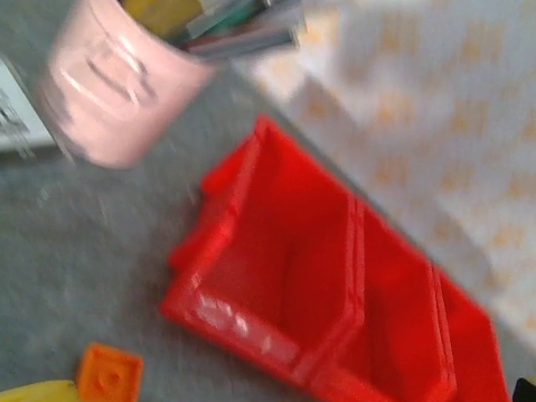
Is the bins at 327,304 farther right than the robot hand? yes
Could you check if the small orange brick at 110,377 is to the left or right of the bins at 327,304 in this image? left
